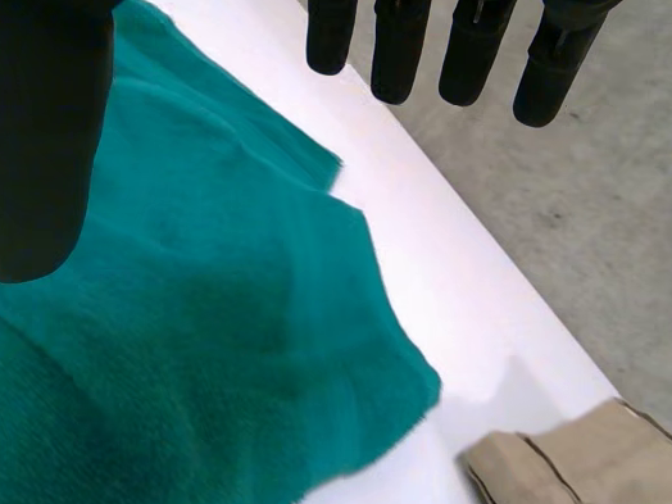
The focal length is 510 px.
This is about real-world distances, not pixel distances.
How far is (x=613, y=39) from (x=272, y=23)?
0.419 metres

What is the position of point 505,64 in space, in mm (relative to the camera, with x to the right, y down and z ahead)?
(212, -234, 635)

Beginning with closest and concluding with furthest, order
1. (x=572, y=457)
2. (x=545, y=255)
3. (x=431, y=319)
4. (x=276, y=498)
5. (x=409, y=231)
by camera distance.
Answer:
(x=276, y=498)
(x=572, y=457)
(x=431, y=319)
(x=409, y=231)
(x=545, y=255)

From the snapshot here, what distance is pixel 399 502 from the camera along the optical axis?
0.286 metres

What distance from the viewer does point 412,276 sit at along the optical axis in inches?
19.10

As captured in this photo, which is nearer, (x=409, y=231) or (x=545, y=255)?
(x=409, y=231)

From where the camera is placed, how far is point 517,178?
2.118 ft

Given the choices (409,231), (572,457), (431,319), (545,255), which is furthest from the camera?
(545,255)

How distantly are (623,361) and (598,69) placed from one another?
33.6cm

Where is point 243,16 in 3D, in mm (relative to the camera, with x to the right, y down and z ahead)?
(-121, -307, 645)

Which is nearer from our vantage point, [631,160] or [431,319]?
[431,319]

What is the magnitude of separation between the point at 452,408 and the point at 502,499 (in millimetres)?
84

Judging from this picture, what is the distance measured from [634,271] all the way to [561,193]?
4.69 inches

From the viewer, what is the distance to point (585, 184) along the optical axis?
0.600 m

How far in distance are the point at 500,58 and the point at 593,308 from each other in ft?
1.072

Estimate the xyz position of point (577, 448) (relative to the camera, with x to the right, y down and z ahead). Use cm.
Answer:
(16.0, 13.0, 34.1)

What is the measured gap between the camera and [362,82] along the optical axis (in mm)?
738

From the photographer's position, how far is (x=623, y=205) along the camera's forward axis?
580mm

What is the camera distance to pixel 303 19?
2.479 ft

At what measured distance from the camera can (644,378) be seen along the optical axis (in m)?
0.591

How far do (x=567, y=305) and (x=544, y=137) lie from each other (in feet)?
0.680

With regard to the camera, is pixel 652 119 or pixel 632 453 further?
pixel 652 119

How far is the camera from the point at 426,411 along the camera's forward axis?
34.3 cm
